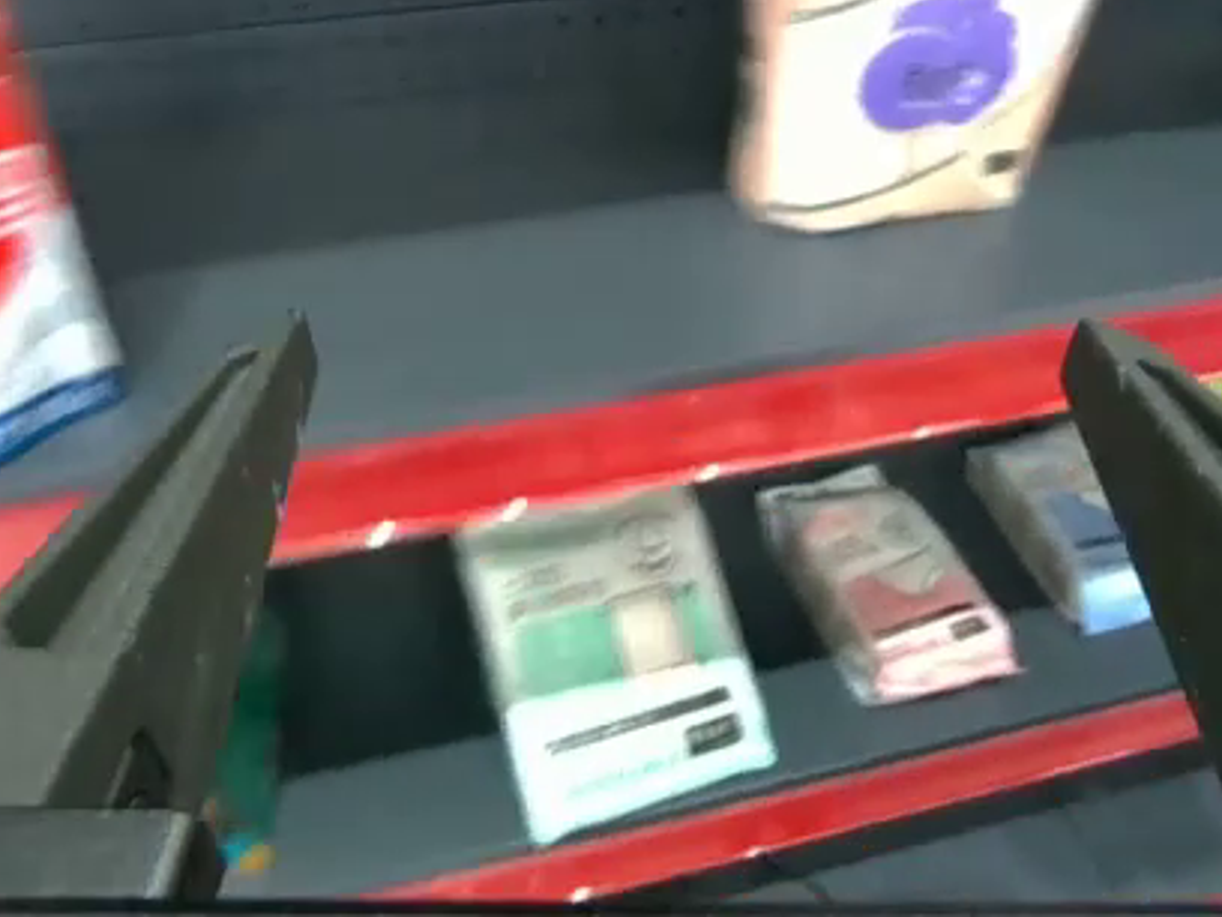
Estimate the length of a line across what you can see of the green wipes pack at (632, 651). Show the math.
Real size ≈ 18.4 cm
Edges: (491, 689), (734, 624)
Apparent size = √((734 − 491)² + (689 − 624)²) = 252 px
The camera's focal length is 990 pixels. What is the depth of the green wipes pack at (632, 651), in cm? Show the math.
Distance = focal length × real size ÷ apparent size = 990 × 18.4 ÷ 252 = 72.3 cm
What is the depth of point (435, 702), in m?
0.785
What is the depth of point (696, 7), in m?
0.630
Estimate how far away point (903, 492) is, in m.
0.874
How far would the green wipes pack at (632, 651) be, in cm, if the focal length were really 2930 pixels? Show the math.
Distance = focal length × real size ÷ apparent size = 2930 × 18.4 ÷ 252 = 213.9 cm
